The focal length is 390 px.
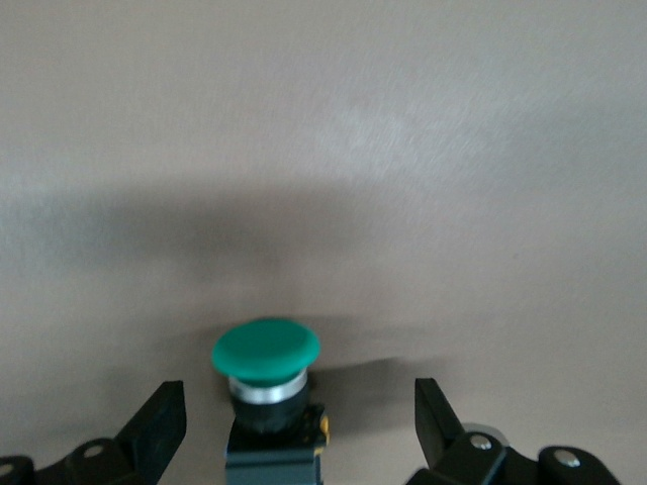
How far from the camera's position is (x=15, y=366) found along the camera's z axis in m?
0.16

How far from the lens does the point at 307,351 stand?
138 millimetres

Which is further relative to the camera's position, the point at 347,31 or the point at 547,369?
the point at 547,369

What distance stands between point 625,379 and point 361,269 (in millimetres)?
129

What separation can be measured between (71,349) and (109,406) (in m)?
0.03

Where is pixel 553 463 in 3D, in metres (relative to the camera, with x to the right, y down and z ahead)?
(0.055, 0.053, 0.094)

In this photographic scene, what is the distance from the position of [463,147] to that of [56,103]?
6.08 inches

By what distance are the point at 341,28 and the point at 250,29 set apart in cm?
3.3

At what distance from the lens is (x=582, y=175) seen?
157 mm

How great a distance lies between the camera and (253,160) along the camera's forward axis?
150 mm

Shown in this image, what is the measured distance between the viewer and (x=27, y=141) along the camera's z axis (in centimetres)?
14.5

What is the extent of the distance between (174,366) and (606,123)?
20.0 centimetres

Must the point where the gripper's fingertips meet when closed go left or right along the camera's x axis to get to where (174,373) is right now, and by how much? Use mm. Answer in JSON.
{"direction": "left", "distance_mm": 52}

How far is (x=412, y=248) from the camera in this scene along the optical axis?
0.16 meters

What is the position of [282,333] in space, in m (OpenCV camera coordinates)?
(-0.016, 0.034, 0.148)

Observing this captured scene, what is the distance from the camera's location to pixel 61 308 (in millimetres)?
155

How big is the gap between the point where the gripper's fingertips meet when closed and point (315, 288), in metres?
0.04

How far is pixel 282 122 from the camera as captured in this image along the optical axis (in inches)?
5.83

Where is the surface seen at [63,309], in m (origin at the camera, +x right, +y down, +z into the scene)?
(-0.105, 0.026, 0.155)

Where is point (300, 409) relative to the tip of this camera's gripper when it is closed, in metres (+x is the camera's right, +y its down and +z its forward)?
(0.002, 0.002, -0.020)

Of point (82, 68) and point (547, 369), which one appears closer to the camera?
point (82, 68)

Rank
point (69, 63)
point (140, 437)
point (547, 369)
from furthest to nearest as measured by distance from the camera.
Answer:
point (547, 369) → point (69, 63) → point (140, 437)

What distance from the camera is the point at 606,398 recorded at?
17.2 centimetres

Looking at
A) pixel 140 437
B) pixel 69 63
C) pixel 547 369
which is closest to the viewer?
pixel 140 437

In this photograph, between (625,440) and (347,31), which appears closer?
(347,31)

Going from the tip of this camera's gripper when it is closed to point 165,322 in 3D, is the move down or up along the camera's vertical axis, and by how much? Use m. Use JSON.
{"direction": "up", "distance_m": 0.028}

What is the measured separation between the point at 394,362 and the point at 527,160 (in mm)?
98
